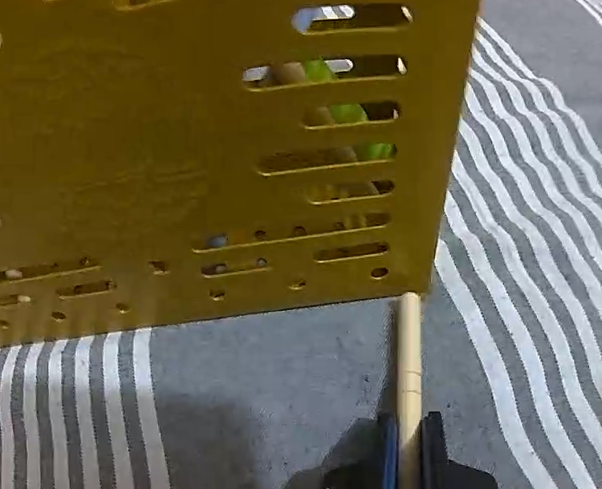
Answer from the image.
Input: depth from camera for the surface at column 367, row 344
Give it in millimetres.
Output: about 130 millimetres
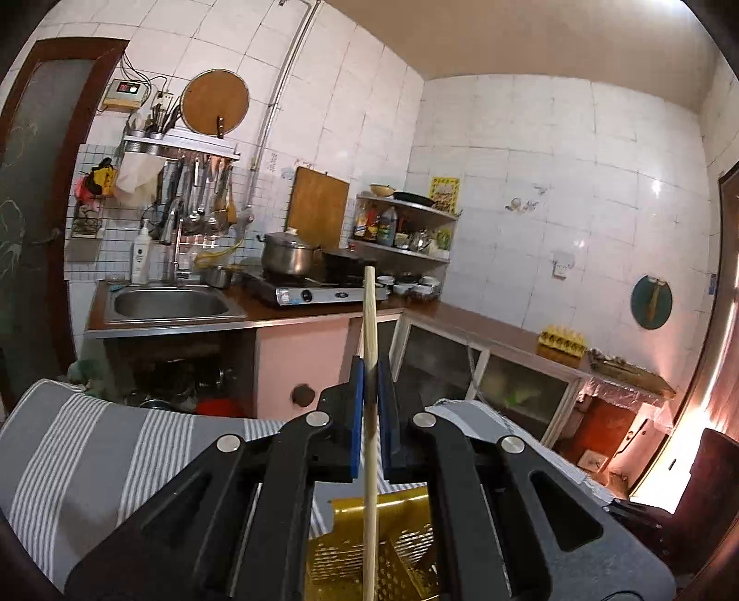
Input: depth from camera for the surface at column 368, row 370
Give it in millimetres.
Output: about 115 millimetres
